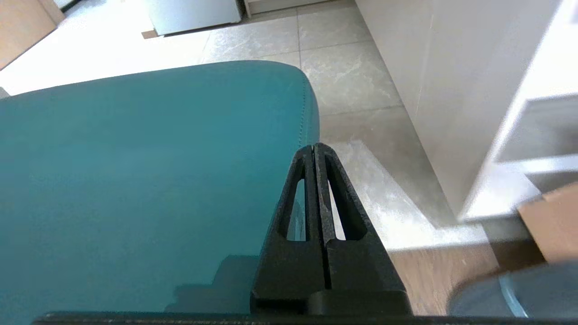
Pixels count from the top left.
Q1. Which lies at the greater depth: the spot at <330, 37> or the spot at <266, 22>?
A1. spot at <266, 22>

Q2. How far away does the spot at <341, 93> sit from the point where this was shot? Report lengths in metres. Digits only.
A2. 1.27

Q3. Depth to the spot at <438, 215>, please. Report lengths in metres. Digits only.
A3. 0.80

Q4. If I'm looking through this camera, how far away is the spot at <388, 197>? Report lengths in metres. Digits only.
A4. 0.87

